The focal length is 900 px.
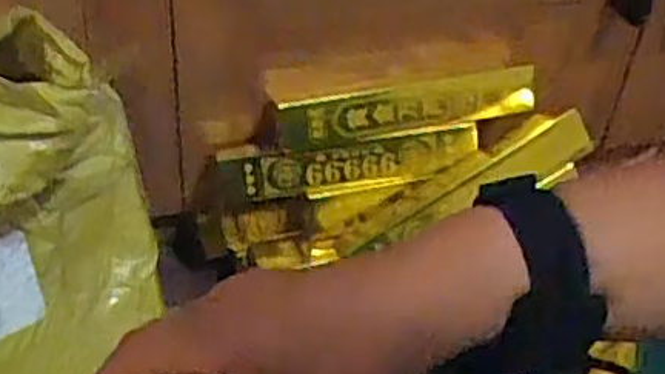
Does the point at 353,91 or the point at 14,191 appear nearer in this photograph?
the point at 14,191

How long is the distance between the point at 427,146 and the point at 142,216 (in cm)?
27.9

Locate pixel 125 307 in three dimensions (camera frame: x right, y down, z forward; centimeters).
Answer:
(-16.6, 9.6, 70.9)

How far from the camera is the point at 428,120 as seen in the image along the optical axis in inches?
32.77

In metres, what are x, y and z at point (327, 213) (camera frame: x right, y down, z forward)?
(-0.006, 0.024, 0.846)

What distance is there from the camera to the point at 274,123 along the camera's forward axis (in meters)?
0.79

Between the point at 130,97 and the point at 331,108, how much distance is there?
0.18 m

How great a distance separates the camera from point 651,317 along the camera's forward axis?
33.7 cm

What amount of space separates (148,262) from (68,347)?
9.3cm

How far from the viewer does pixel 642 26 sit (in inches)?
34.16

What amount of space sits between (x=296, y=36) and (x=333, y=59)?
1.63 inches

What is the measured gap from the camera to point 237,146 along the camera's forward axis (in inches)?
32.65

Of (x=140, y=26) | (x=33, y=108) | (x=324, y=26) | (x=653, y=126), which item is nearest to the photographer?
(x=33, y=108)

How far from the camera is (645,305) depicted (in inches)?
13.11

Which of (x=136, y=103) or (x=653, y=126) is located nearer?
(x=136, y=103)

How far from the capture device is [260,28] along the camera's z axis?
2.785 feet

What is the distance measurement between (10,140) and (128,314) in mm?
219

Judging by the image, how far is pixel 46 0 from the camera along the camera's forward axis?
0.74m

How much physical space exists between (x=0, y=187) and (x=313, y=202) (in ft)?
1.15

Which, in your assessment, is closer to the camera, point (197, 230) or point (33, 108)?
point (33, 108)

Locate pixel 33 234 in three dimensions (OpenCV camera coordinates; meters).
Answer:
(-0.218, 0.035, 0.638)

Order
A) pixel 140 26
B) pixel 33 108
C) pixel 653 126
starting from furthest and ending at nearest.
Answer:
pixel 653 126 → pixel 140 26 → pixel 33 108

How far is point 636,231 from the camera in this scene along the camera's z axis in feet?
1.10
